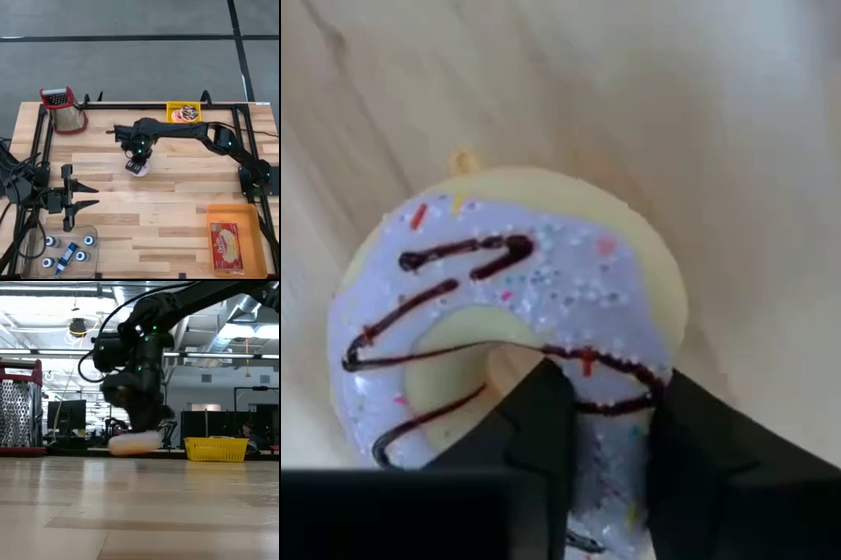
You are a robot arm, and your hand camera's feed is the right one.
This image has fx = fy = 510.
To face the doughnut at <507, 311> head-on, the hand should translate 19 mm left and 20 mm up.
